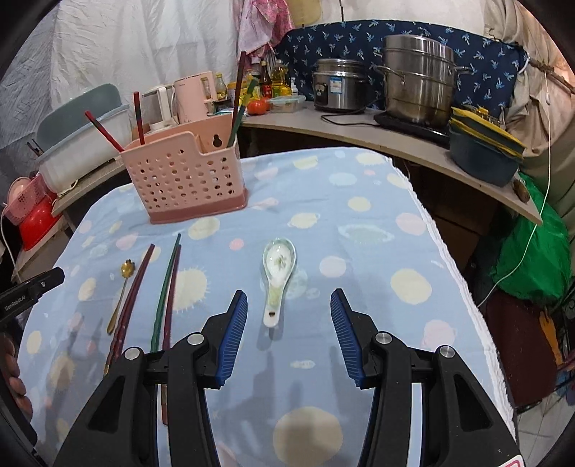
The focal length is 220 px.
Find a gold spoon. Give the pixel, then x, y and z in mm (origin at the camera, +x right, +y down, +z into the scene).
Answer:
(120, 295), at (-233, 74, 236)

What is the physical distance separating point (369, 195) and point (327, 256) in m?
0.146

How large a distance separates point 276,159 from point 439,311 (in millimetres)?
410

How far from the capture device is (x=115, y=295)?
235 mm

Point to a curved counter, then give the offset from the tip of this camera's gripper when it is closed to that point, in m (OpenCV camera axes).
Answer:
(413, 144), offset (0.368, -0.326, 0.414)

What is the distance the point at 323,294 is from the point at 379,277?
64 millimetres

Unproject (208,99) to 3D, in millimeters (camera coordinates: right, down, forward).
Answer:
(-358, -635, 803)

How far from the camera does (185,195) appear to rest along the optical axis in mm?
321

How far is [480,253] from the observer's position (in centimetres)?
54.7

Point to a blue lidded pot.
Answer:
(481, 155)

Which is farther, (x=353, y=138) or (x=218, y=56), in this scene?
(x=218, y=56)

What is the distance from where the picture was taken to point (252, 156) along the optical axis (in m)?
1.019

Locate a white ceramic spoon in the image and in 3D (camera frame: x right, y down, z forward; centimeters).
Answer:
[278, 273], at (-1.2, 3.5, 24.4)

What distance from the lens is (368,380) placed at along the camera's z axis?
0.062 m

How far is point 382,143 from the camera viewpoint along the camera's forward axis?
53.2 cm

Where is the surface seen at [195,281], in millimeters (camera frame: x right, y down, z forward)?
(-112, 48, 249)

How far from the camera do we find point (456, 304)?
0.605ft

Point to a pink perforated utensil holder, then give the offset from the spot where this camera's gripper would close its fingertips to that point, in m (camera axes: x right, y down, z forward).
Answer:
(186, 180), offset (-0.155, -0.129, 0.172)

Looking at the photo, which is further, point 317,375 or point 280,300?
point 280,300

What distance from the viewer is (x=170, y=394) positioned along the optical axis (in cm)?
4.7

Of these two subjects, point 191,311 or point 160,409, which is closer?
point 160,409

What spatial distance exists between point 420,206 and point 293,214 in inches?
8.30

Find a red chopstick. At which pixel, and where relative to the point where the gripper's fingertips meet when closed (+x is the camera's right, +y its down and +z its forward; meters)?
(171, 293), offset (-0.141, 0.025, 0.105)
